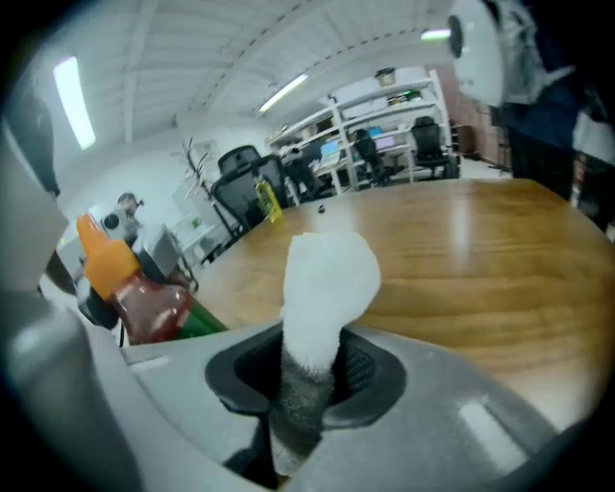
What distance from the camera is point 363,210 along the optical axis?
0.316m

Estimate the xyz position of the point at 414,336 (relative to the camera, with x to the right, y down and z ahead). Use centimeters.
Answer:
(8.5, 7.3, 9.1)

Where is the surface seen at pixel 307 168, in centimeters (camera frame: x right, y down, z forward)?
(-3.8, -121.5, 208.6)

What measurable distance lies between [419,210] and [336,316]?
26.5 cm

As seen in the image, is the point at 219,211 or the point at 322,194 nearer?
the point at 219,211

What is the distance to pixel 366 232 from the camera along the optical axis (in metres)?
0.243

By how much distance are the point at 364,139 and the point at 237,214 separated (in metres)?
1.947

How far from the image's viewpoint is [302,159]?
203.5 centimetres

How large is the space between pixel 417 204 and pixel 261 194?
491 mm

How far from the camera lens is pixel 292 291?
7.7 cm

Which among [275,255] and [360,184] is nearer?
[275,255]

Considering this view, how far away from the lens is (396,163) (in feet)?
5.870

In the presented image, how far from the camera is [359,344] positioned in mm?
73

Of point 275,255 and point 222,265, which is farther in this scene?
point 222,265

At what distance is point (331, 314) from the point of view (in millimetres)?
73

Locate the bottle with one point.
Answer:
(134,294)

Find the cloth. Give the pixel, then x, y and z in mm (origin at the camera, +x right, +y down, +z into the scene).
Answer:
(322, 294), at (7, 25, 74)

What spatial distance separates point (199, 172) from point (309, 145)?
2123 mm

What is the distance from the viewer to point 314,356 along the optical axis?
2.85 inches
